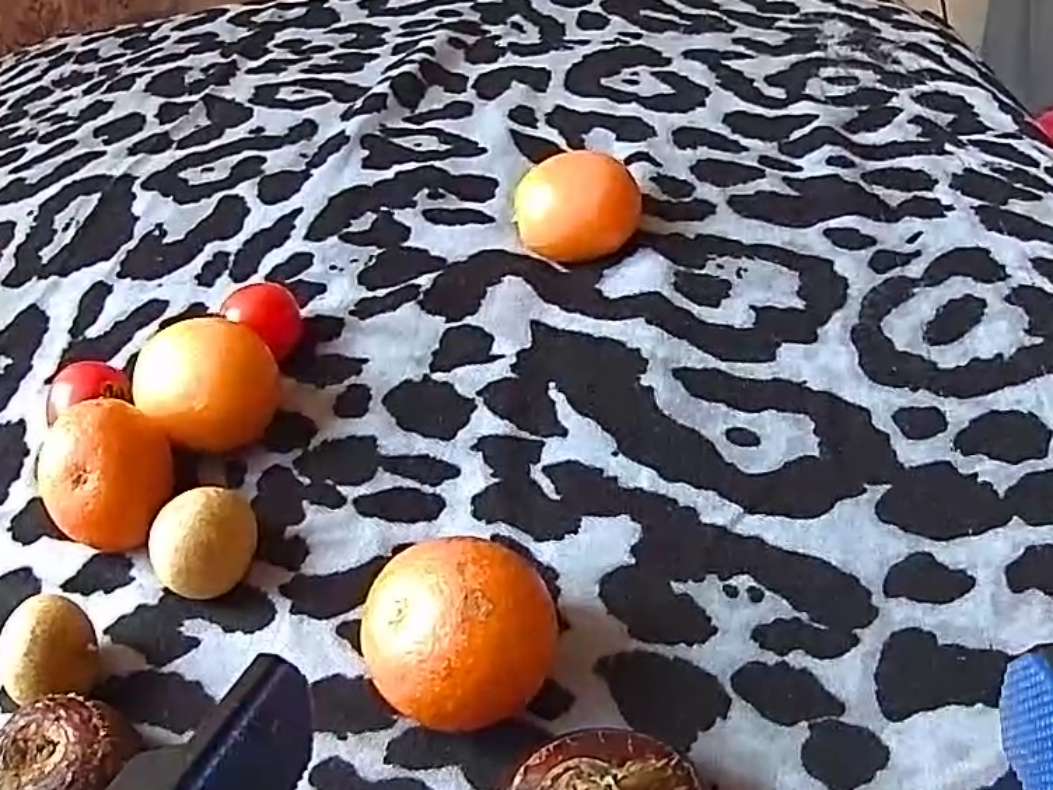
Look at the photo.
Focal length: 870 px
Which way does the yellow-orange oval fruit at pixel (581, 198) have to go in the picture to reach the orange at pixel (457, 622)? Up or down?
Down
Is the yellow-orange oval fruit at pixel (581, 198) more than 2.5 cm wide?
Yes
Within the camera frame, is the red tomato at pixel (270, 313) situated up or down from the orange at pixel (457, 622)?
Up
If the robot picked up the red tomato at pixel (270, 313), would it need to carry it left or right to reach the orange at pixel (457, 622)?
Right
